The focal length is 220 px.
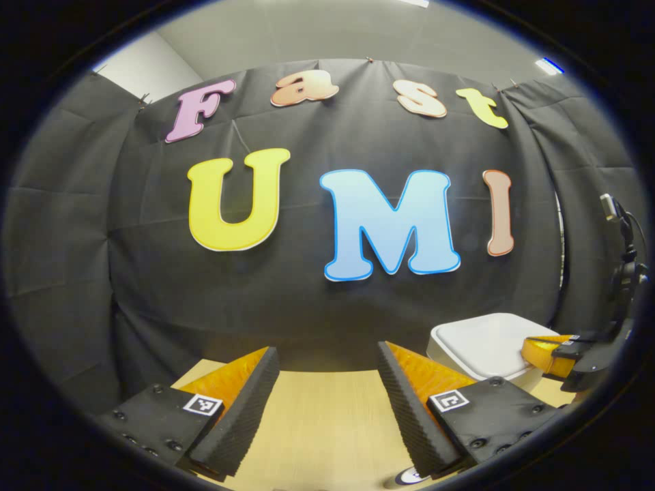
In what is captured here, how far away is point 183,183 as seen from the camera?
58.5 cm

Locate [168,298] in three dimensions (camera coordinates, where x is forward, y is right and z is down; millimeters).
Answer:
(572, -538, 198)

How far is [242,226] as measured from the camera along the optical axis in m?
0.571

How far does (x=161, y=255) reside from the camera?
1.891 ft

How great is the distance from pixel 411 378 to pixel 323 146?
2.112 ft

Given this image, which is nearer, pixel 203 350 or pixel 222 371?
pixel 222 371

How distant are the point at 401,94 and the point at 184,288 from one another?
1045 mm

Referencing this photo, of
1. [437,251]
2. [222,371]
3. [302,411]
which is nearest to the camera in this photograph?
[222,371]

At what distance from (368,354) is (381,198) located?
0.516 metres

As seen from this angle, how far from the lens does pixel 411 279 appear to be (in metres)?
0.557

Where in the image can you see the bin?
(485,341)

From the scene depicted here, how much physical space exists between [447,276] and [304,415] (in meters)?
0.583

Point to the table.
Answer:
[325, 423]

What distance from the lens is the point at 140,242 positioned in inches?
22.81

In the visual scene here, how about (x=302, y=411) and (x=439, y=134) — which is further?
(x=439, y=134)

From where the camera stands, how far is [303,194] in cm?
57.7

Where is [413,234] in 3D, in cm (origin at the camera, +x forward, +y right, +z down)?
(56.1, 23.3, -3.4)

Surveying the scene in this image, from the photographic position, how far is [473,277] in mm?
551

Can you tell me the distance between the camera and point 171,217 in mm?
580
